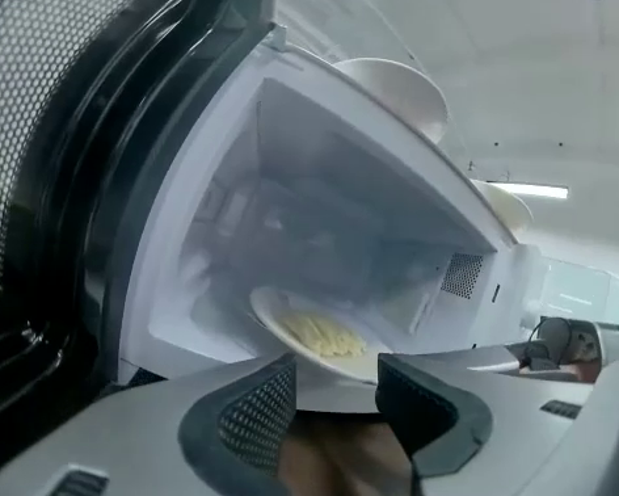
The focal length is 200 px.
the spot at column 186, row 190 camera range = 4.0 inches.
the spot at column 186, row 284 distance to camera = 6.4 inches.
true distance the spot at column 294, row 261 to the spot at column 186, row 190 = 11.4 inches.
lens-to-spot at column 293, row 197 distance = 14.2 inches.
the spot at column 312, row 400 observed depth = 5.1 inches.
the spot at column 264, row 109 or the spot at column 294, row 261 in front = The spot at column 264, row 109.
